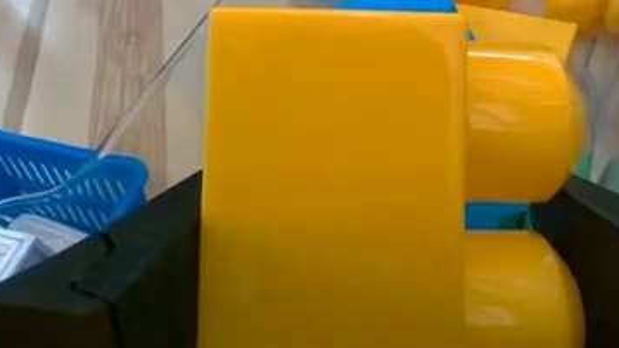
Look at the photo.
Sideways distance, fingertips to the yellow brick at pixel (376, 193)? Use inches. 0.2 to the left
